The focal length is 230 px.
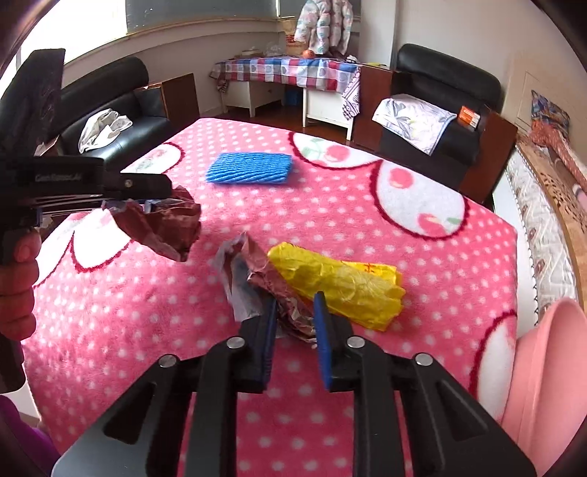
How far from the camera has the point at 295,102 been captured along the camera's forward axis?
184.6cm

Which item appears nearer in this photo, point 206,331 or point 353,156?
point 206,331

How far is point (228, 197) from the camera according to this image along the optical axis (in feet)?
0.713

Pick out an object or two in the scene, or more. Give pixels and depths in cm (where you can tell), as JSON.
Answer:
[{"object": "blue foam net", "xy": [250, 169]}, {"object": "yellow bag", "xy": [336, 283], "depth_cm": 13.5}]

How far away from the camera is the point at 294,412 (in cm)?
10.2

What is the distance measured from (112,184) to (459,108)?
5.516 feet

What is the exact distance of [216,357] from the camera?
6.7cm

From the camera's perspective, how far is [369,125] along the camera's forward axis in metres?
1.160

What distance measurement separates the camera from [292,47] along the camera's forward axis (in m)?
1.291

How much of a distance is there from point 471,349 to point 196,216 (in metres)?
0.213

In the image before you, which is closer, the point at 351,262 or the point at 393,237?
the point at 351,262

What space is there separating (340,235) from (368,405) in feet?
0.489

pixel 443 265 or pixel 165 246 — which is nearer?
pixel 165 246

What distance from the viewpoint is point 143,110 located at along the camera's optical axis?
0.913 metres

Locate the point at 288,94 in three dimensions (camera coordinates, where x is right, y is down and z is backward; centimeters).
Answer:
(-6.2, -140.2, -182.7)

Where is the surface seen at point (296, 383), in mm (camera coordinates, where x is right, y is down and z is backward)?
(1, 83, -114)

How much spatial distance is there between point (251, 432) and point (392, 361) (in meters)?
0.090

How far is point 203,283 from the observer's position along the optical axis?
157mm
